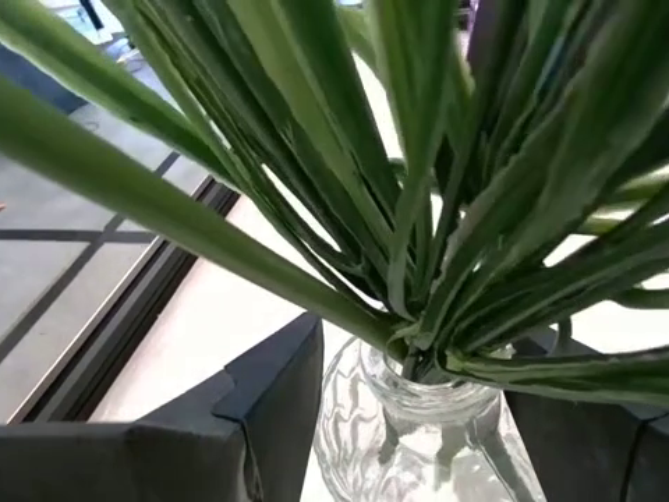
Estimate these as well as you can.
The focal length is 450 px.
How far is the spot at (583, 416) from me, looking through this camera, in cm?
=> 6.7 cm
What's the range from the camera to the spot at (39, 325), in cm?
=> 151.3 cm
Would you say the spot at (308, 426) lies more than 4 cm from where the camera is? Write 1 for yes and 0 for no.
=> 1
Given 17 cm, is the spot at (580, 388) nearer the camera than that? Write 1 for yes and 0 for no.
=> 1
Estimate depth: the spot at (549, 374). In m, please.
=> 0.075 m
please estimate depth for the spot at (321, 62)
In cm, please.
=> 6.6 cm
